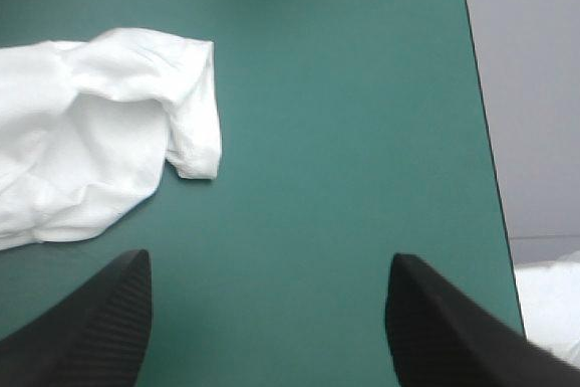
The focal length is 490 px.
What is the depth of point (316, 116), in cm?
37.5
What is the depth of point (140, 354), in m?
0.11
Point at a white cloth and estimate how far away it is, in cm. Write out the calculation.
Pixel: (63, 129)
Edges: (65, 42), (89, 236)
Span in pixels = sqrt((89 - 65)^2 + (236 - 42)^2) = 195 px
Actual span ≈ 12.6 cm
Distance = focal length * actual span / span in pixels = 490 * 12.6 / 195 = 31.7 cm
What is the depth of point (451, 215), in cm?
37.5
